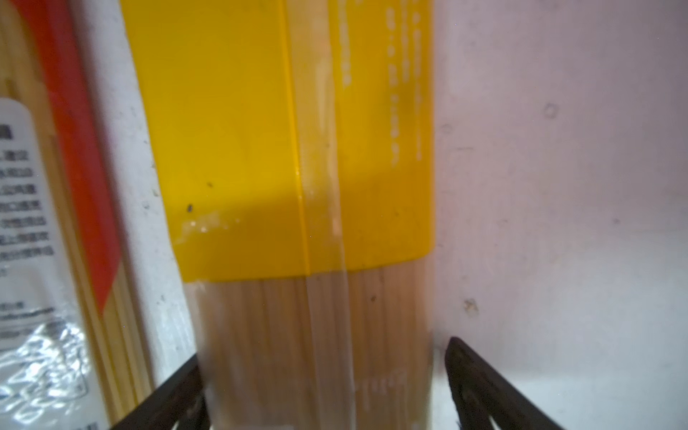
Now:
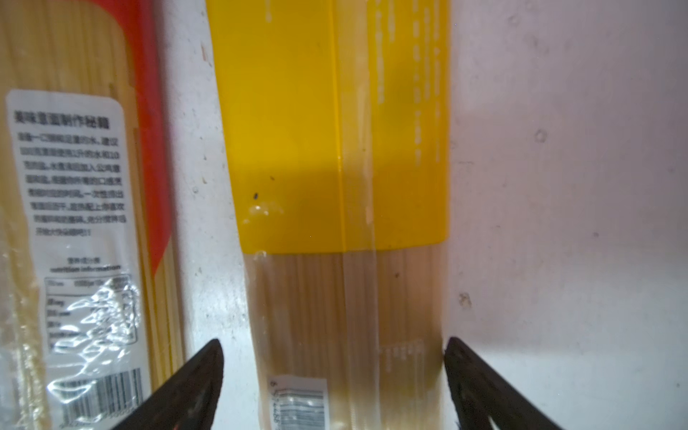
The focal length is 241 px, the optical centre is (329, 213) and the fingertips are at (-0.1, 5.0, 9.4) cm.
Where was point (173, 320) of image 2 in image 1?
[135, 359]
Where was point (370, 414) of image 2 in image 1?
out of view
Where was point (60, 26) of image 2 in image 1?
out of view
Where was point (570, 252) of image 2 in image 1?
[588, 244]
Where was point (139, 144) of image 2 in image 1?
[60, 155]
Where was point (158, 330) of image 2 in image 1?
[116, 375]
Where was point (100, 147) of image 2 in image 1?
[3, 163]
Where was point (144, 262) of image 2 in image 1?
[86, 299]
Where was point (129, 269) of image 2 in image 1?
[66, 310]
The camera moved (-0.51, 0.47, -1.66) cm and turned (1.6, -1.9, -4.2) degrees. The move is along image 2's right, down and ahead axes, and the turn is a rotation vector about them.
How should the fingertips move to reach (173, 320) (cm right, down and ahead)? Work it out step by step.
In image 1: (135, 359)
Lens distortion: small
Without the rotation = (135, 359) rotated by (-1.6, 1.9, 4.2) degrees = (135, 350)
Shift in x = 135 - 173 = -38 px
Pixels from centre = 135 - 329 = -194 px
Depth = (focal length * move right - pixels from centre * move ahead) / shift = (241 * (-0.51) - (-194) * (-1.66)) / (-38) = (-122.91 - 322.04) / (-38) = -444.95 / (-38) = 11.7 cm
Right of the camera: about -7.6 cm
Down from the camera: about 4.9 cm
From the fingertips = (right, down, depth) - fingertips = (-7.6, 4.9, 11.7) - (-0.1, 5.0, 9.4) = (-7.5, -0.1, 2.3) cm
If I closed now, would that point be between the fingertips? no
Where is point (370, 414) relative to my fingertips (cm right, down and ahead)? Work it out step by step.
In image 1: out of view, so can't triangulate
Depth by eye: about 9.0 cm
Right of the camera: about 1.5 cm
Down from the camera: about 7.0 cm
From the fingertips = (right, down, depth) - fingertips = (1.5, 7.0, 9.0) - (-0.1, 5.0, 9.4) = (1.6, 2.0, -0.4) cm
If I closed now, would that point be between the fingertips? maybe
